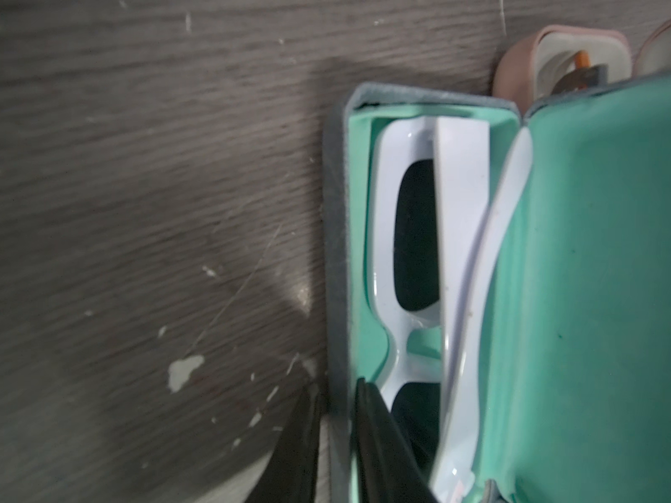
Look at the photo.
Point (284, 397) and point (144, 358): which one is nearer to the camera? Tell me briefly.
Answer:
Point (144, 358), I think.
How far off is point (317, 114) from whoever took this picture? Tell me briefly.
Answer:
I'd say 7.7 cm.
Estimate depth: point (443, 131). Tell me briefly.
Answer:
It's roughly 7.4 cm from the lens.
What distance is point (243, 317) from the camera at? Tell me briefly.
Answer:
It's 8.0 cm away.
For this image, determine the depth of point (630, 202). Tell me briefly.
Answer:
It's about 7.4 cm away.
